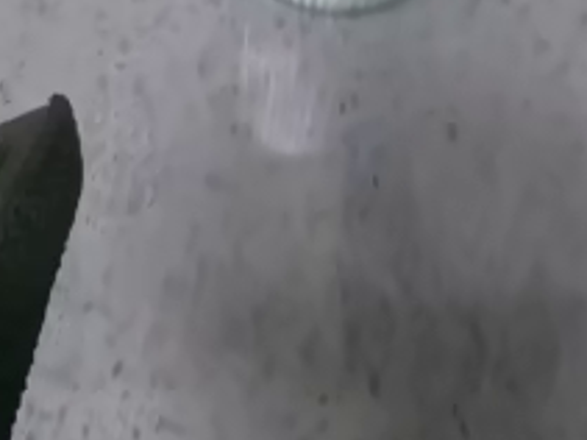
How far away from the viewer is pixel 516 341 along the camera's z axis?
242mm

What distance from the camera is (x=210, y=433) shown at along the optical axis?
231 mm

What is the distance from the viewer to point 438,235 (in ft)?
0.815

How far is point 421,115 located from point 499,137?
2.3 centimetres

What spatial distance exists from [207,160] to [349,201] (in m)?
0.041

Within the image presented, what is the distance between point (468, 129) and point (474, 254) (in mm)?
37

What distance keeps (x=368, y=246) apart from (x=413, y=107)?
0.143 feet

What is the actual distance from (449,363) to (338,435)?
35mm

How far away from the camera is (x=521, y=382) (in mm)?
239

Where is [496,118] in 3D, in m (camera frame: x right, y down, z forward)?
(0.059, -0.029, 0.259)

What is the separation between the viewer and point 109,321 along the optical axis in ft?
0.776

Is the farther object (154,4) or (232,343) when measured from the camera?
(154,4)

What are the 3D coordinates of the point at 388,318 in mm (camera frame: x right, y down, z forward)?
(25, 26, 241)

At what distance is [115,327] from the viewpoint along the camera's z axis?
23.6 centimetres

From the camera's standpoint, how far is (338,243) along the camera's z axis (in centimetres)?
24.6

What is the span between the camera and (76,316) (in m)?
0.237

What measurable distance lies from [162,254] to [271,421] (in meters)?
0.052

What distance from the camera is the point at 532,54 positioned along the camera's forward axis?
265mm

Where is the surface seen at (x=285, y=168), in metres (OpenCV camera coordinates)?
(-0.002, -0.014, 0.251)
